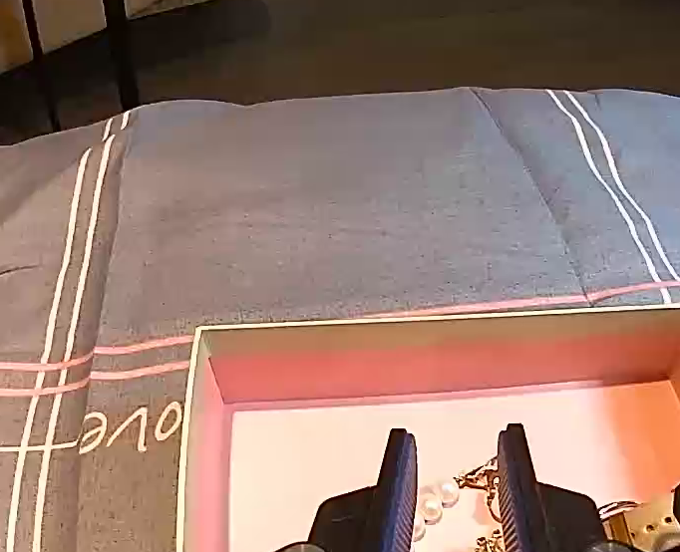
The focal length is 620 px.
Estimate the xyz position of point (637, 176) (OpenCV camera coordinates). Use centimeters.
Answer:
(18.1, -6.3, 34.2)

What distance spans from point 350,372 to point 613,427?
0.366ft

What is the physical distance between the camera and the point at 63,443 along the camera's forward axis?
244 millimetres

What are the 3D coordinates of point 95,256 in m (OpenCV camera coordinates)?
(-0.135, -0.011, 0.316)

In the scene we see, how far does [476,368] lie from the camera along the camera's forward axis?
0.233m

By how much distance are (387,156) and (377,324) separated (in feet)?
0.570

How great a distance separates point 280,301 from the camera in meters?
0.286

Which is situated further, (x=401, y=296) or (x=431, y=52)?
(x=431, y=52)

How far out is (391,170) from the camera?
1.147ft

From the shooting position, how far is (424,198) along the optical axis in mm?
332

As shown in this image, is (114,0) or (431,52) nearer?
(114,0)

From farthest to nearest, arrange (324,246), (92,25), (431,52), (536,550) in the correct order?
1. (431,52)
2. (92,25)
3. (324,246)
4. (536,550)

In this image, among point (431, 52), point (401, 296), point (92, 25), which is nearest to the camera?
point (401, 296)

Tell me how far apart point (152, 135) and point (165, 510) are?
240 mm

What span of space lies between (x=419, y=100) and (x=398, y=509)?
355 mm

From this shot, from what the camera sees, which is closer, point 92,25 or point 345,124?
point 345,124

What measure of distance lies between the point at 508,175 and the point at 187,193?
184 mm

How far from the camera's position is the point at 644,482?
21.2 cm

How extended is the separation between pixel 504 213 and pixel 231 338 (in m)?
0.175

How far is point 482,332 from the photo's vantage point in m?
0.216

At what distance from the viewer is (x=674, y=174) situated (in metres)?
0.342

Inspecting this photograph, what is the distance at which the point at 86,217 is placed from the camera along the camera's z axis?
334mm

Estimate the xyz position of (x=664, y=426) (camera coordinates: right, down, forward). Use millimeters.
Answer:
(136, 65, 228)
